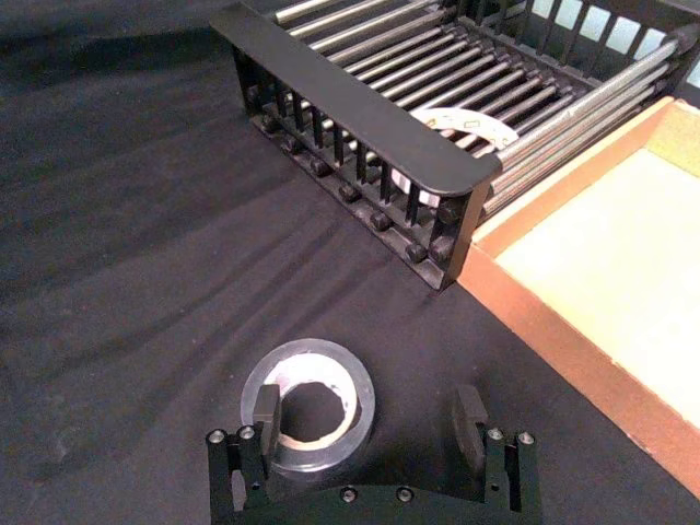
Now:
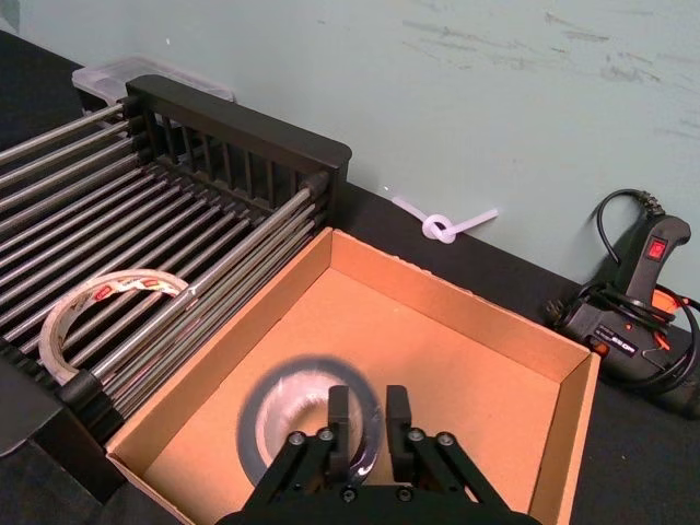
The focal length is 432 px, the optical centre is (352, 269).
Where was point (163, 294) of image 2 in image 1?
[478, 137]
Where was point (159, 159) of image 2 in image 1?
[459, 19]
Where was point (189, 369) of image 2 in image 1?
[536, 194]
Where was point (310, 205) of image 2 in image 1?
[663, 65]
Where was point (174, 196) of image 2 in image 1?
[475, 56]
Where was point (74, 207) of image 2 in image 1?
[386, 53]
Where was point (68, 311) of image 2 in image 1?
hidden
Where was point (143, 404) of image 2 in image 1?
[497, 212]
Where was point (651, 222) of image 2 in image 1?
out of view
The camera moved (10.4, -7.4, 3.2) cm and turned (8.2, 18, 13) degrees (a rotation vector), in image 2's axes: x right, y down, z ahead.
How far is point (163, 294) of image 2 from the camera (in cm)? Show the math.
In image 1: (478, 137)
Lens distortion: small
Without the rotation = (478, 137) rotated by (-8.2, -18, -13) degrees = (314, 197)
Disparity in x = 314 - 163 = 151 px
Pixels from centre = 314 - 352 = -38 px
Depth = (focal length * move right - pixels from centre * move ahead) / disparity = (432 * 10.4 - (-38) * 3.2) / 151 = (4492.8 - (-121.6)) / 151 = 4614.4 / 151 = 30.6 cm
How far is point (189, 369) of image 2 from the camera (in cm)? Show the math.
In image 1: (536, 194)
Lens distortion: small
Without the rotation = (536, 194) rotated by (-8.2, -18, -13) degrees = (377, 238)
Disparity in x = 377 - 189 = 188 px
Pixels from centre = 377 - 352 = 25 px
Depth = (focal length * move right - pixels from centre * move ahead) / disparity = (432 * 10.4 - 25 * 3.2) / 188 = (4492.8 - 80) / 188 = 4412.8 / 188 = 23.5 cm
